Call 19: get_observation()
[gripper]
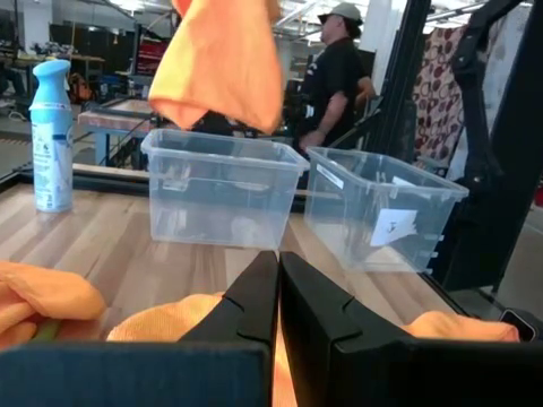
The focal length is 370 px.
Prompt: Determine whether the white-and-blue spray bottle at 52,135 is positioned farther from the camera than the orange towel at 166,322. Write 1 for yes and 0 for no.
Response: 1

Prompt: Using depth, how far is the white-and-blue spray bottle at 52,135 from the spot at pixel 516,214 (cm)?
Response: 273.8

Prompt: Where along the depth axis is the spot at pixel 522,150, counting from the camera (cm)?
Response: 226.8

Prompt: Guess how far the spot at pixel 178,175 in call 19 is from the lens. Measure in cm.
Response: 53.0

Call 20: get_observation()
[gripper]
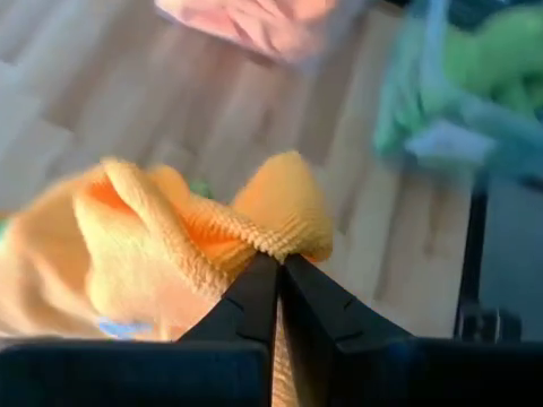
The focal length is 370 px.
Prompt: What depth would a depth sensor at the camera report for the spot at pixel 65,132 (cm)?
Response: 36.2

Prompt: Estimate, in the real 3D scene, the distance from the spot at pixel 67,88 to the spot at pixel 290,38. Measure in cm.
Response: 25.0

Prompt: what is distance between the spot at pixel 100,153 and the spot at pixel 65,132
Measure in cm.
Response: 4.4

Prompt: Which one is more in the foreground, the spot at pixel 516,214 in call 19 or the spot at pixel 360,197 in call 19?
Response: spot at pixel 360,197 in call 19

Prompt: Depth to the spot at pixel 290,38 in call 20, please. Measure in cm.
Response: 41.4

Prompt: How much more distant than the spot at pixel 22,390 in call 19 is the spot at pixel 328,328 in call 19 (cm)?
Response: 3.0

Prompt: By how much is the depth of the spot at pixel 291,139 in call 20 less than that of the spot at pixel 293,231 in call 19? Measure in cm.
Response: 26.9

